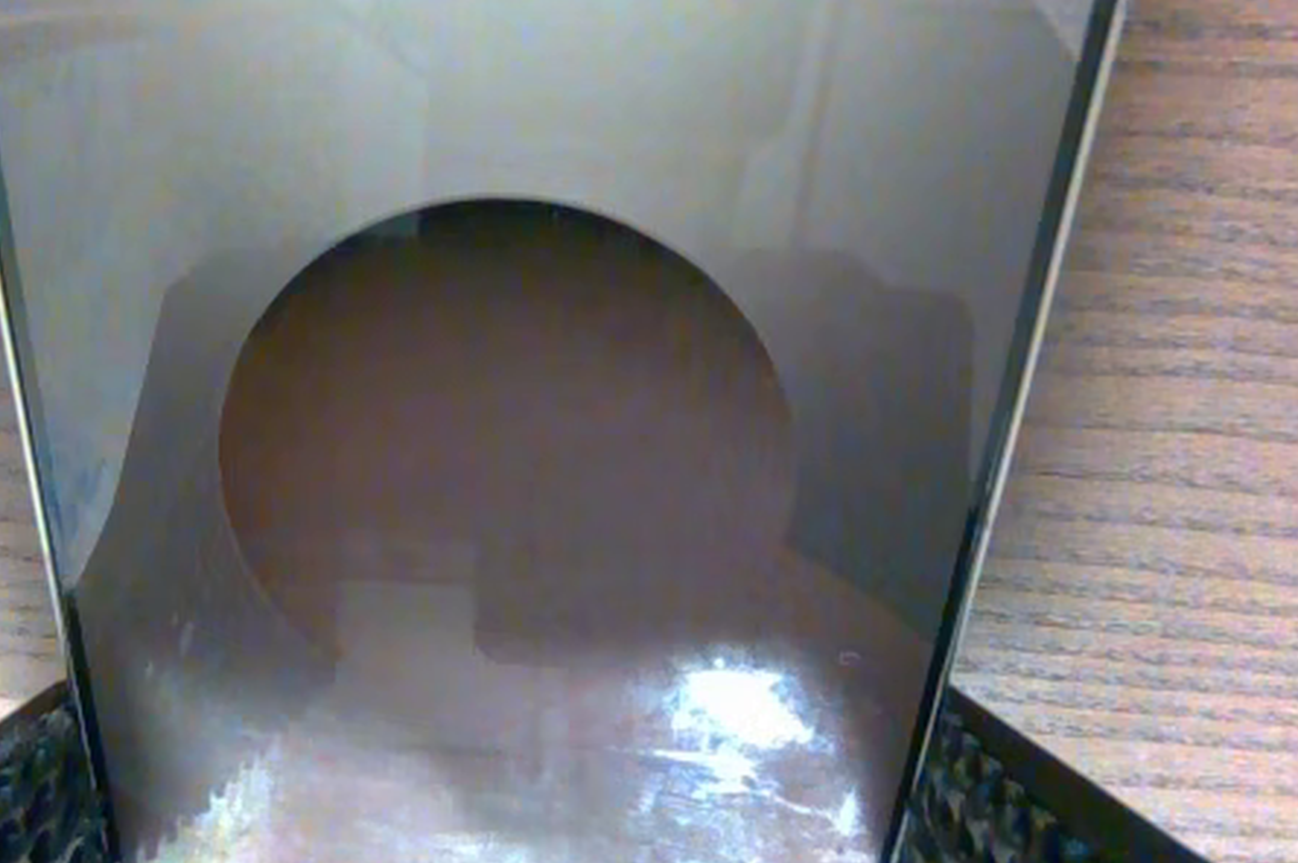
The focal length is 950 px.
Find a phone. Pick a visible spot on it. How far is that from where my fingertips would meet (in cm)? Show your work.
Where the fingertips would meet: pixel (519, 736), depth ≈ 9.5 cm
Phone: pixel (526, 185), depth ≈ 7.1 cm
Forward = object depth − fingertip depth = 7.1 − 9.5 = -2.4 cm
Right of the fingertips ≈ 0.1 cm
Down from the fingertips ≈ -5.0 cm
Total distance = √(forward² + right² + down²) = √((-2.4)² + 0.1² + (-5.0)²) = 5.5 cm
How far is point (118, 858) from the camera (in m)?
0.086
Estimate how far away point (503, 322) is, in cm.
7.4
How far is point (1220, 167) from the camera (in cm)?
7.5
